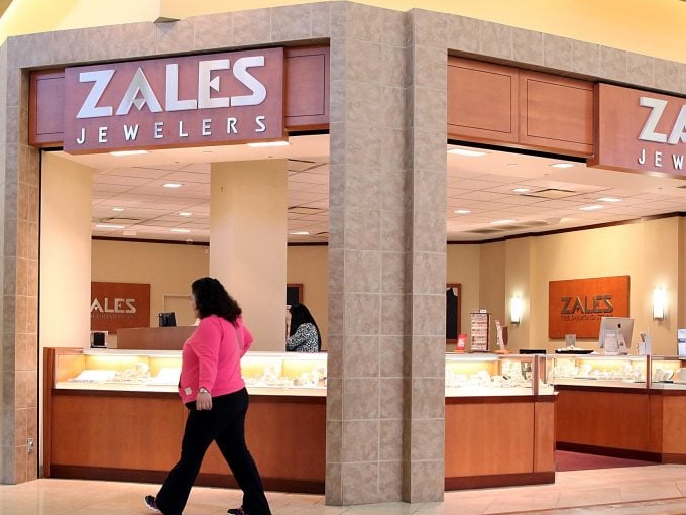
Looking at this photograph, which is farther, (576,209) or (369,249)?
(576,209)

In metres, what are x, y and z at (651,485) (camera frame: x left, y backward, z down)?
(-2.65, -8.07, 1.95)

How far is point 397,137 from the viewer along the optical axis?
22.7 feet

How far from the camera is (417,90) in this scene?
22.5 feet

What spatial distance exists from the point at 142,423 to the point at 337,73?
3.24m

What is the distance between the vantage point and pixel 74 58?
7456mm

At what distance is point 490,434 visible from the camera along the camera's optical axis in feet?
25.0

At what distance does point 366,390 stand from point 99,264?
506 inches

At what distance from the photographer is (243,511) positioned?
242 inches

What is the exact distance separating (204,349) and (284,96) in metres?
2.02

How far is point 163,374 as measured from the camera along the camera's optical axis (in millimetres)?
7791

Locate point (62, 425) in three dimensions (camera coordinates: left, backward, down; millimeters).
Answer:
(2370, -7825, 1417)

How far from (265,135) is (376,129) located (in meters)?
0.82

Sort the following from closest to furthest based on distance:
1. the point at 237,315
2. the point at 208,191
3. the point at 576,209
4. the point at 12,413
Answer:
the point at 237,315 < the point at 12,413 < the point at 208,191 < the point at 576,209

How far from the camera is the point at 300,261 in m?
19.3

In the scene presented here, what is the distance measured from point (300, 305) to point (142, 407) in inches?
64.2

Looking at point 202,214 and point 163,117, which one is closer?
point 163,117

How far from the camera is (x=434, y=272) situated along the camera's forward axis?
6941 mm

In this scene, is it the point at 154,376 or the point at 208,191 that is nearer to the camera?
the point at 154,376

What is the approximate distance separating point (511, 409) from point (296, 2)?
382 centimetres

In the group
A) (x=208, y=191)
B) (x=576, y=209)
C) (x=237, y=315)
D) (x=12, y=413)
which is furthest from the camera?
(x=576, y=209)

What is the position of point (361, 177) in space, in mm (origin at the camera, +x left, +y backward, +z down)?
(-133, -6729, -577)

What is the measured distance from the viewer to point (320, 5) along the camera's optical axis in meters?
6.78
